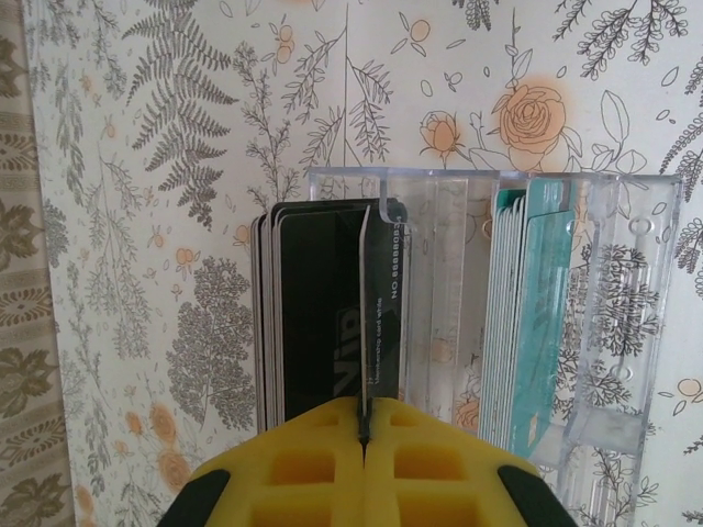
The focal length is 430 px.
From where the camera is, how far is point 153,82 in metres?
0.281

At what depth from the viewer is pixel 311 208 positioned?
0.353 ft

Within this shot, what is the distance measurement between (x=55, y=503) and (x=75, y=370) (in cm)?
18.5

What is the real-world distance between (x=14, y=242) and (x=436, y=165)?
397mm

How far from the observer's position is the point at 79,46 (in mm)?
310

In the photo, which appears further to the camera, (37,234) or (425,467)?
(37,234)

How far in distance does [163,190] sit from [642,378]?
293 mm

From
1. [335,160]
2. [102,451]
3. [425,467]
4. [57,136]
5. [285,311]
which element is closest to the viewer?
[425,467]

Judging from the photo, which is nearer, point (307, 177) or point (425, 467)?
point (425, 467)

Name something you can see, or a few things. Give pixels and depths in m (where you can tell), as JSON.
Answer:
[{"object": "thin card", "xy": [369, 309], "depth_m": 0.119}, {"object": "flowered table", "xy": [133, 165], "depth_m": 0.303}, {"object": "clear plastic box", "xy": [439, 198]}]

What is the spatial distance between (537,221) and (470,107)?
0.299 feet

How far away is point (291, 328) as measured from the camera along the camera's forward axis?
0.108 m

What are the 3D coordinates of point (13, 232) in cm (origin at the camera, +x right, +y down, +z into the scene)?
(-31.1, -2.9, 38.5)

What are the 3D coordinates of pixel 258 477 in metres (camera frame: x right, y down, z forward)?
(-0.014, 0.032, 0.063)

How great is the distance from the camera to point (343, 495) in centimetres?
5.8

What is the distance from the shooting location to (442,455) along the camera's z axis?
0.231ft

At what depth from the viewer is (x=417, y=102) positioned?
0.656ft

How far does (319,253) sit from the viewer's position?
11.0 cm
